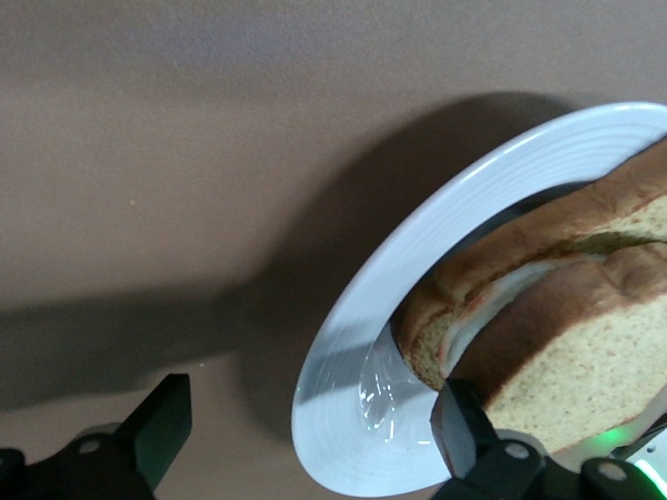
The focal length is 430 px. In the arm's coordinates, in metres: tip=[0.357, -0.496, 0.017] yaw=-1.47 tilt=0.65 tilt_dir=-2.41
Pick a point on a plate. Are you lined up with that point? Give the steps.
Plate: pixel (363, 366)
Where the gripper would land if it went straight down: (317, 401)
Offset right in the picture ≈ 0.018 m
Offset up in the picture ≈ 0.012 m
Picture right, in the arm's axes = (cos(yaw), sin(yaw)) = (cos(-1.47), sin(-1.47)) = (0.101, -0.995)
Picture up, in the arm's axes = (-sin(yaw), cos(yaw)) = (0.995, 0.101)
Move = offset right · picture right + offset up · picture up = 0.018 · (0.101, -0.995) + 0.012 · (0.995, 0.101) = (0.014, -0.017) m
New position = tip + move = (0.357, -0.496) + (0.014, -0.017) = (0.371, -0.513) m
Length of the move = √(0.014² + (-0.017)²) = 0.022 m
Lined up (within 0.02 m)? 0.022 ≥ 0.02, so no
